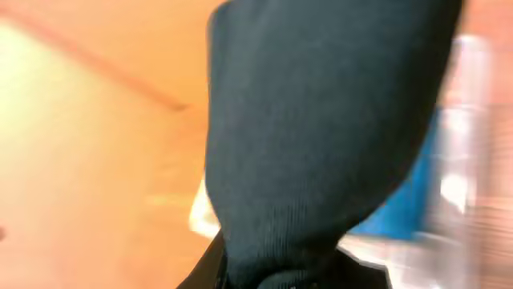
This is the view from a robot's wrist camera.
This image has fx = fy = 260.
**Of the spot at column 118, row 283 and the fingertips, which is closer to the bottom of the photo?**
The spot at column 118, row 283 is nearer the bottom of the photo than the fingertips.

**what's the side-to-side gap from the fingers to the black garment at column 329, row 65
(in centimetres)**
Should be 1.9 centimetres to the right.

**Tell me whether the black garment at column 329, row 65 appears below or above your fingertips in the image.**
The black garment at column 329, row 65 appears above the fingertips in the image.

